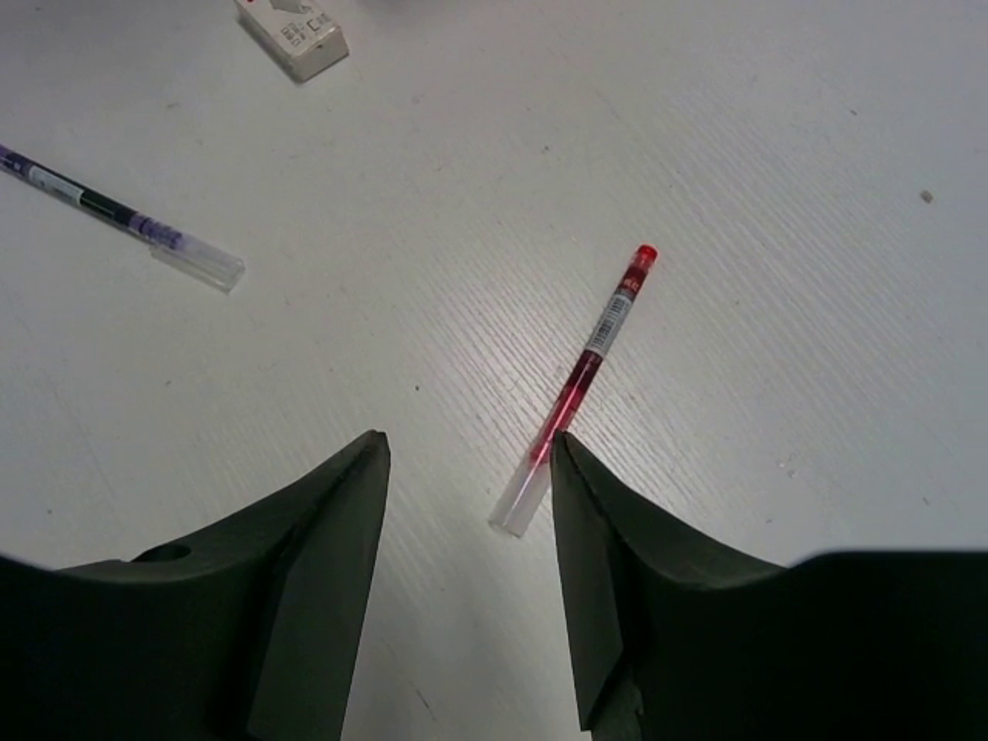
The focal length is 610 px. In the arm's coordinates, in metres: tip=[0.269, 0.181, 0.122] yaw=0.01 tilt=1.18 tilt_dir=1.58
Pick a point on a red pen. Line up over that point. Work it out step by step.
Red pen: pixel (527, 490)
Going straight down, the gripper lands at: (474, 495)
Offset right in the picture ≈ 0.021 m
Offset up in the picture ≈ 0.003 m
Picture right, in the arm's axes = (cos(yaw), sin(yaw)) = (cos(0.01), sin(0.01)) = (1.000, 0.010)
Picture up, in the arm's axes = (-sin(yaw), cos(yaw)) = (-0.010, 1.000)
Move = offset right × picture right + offset up × picture up = 0.021 × (1.000, 0.010) + 0.003 × (-0.010, 1.000) = (0.021, 0.003) m
Target = tip + move = (0.269, 0.181) + (0.021, 0.003) = (0.290, 0.184) m
Distance to move = √(0.021² + 0.003²) = 0.021 m
Lined up before the move (within 0.02 m)? 0.021 ≥ 0.02, so no
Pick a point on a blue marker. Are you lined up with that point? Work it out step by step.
Blue marker: pixel (176, 247)
Going straight down, the gripper lands at: (474, 495)
Offset right in the picture ≈ -0.141 m
Offset up in the picture ≈ 0.110 m
Picture right, in the arm's axes = (cos(yaw), sin(yaw)) = (cos(0.01), sin(0.01)) = (1.000, 0.010)
Picture up, in the arm's axes = (-sin(yaw), cos(yaw)) = (-0.010, 1.000)
Move = offset right × picture right + offset up × picture up = -0.141 × (1.000, 0.010) + 0.110 × (-0.010, 1.000) = (-0.142, 0.109) m
Target = tip + move = (0.269, 0.181) + (-0.142, 0.109) = (0.127, 0.290) m
Distance to move = √((-0.142)² + 0.109²) = 0.179 m
Lined up (within 0.02 m)? 0.179 ≥ 0.02, so no
